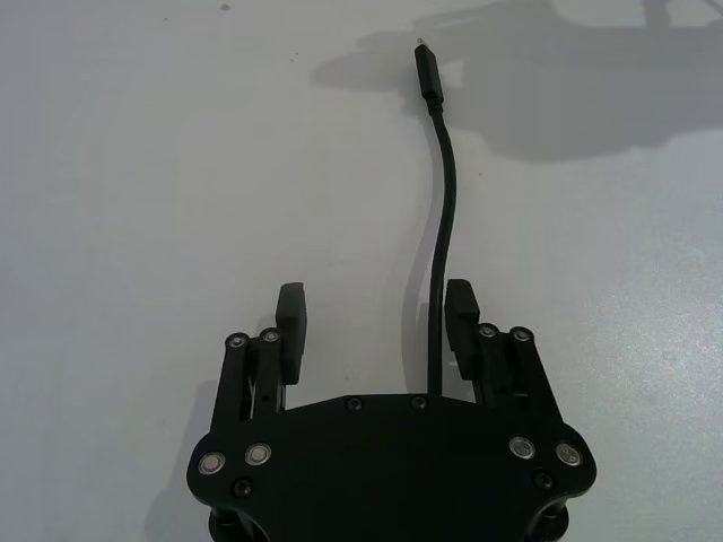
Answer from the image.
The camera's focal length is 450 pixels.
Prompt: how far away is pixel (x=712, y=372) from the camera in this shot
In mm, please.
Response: I'd estimate 173 millimetres.

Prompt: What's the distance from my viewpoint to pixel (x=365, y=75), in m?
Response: I'd estimate 0.236 metres.

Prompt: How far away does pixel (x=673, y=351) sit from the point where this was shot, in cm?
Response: 17.7 centimetres from the camera.

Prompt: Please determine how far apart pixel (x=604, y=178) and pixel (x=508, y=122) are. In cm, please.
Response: The distance is about 5.2 centimetres.

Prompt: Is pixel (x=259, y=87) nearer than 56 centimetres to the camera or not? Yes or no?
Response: yes

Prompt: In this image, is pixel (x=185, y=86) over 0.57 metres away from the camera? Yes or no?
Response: no

